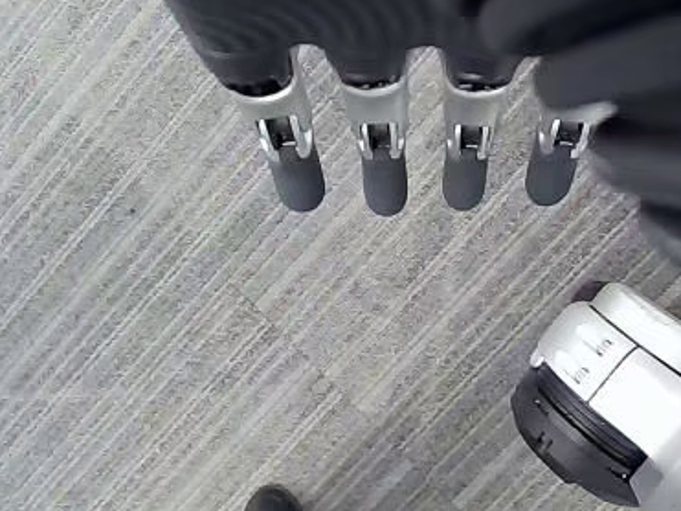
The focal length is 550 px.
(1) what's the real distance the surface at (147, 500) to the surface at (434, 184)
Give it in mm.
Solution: 447mm.
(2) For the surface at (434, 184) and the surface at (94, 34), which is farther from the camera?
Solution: The surface at (94, 34).
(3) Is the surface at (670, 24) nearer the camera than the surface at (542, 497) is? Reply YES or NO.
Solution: YES.
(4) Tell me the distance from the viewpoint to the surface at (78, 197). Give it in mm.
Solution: 625mm.
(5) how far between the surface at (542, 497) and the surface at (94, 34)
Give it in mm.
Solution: 627mm.
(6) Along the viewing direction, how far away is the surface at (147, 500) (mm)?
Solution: 643mm.
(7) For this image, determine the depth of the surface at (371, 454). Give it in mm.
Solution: 560mm.
